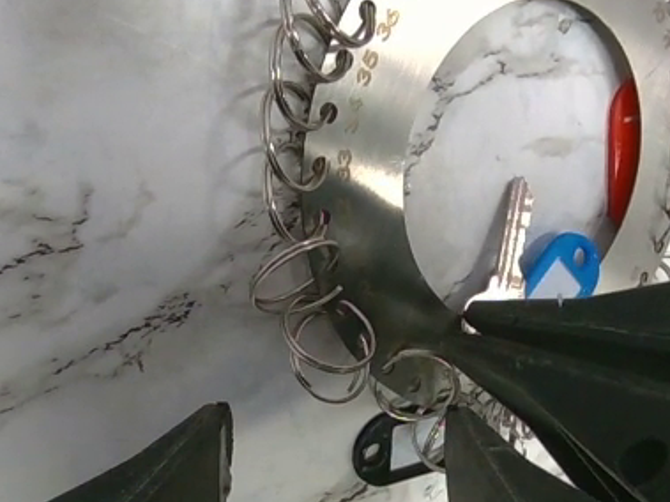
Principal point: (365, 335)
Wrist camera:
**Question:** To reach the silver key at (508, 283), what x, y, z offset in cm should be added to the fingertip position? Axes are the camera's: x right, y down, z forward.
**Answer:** (4.7, -3.3, 4.6)

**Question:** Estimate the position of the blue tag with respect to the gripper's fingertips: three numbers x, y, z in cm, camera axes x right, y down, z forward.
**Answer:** (6.7, -4.4, 5.4)

